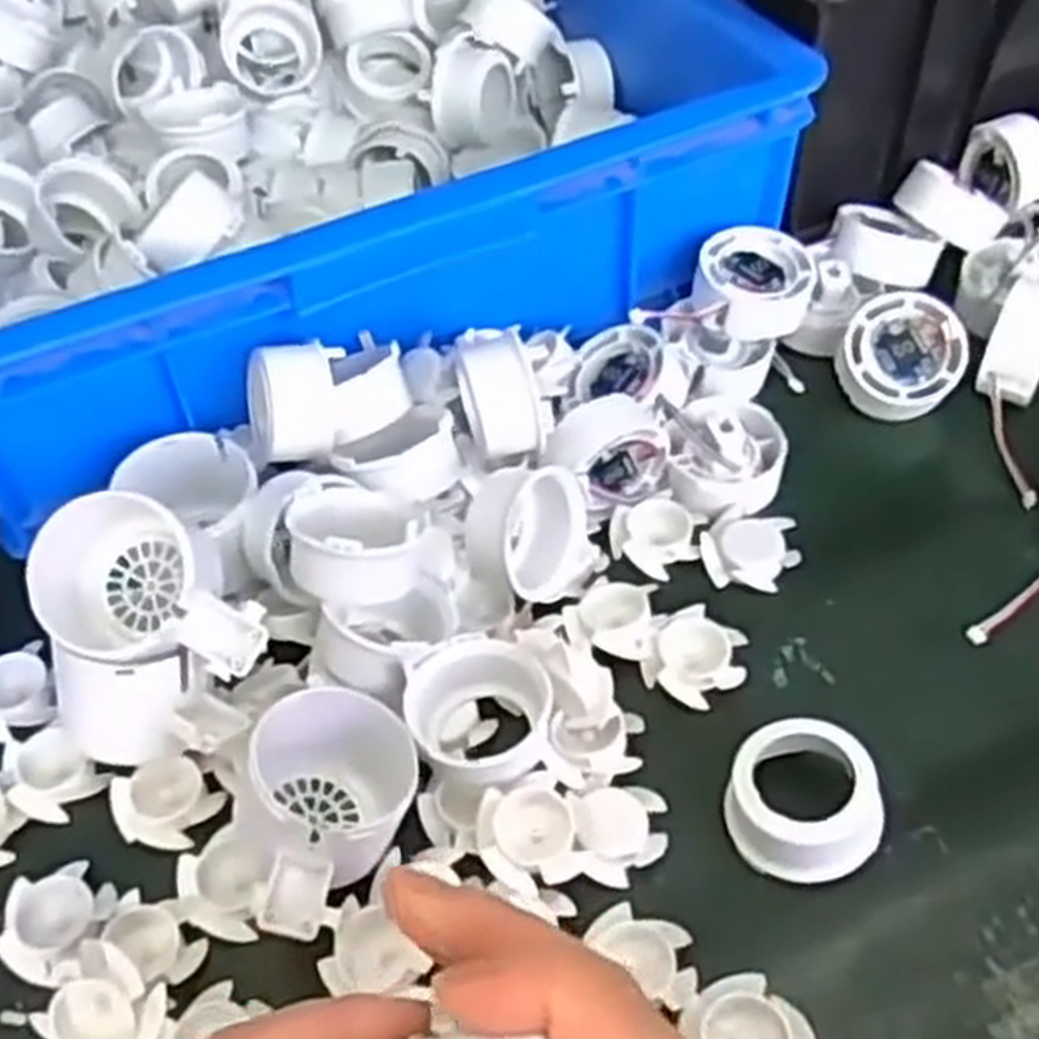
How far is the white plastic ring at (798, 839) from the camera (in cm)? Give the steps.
Endpoints: (804, 717), (804, 885)
Physical span ≈ 6.0 cm
Span in the image = 885 − 717 = 168 px
Focal length ≈ 1190 px
Depth = focal length × physical span ÷ span in the image = 1190 × 6.0 ÷ 168 = 42.5 cm
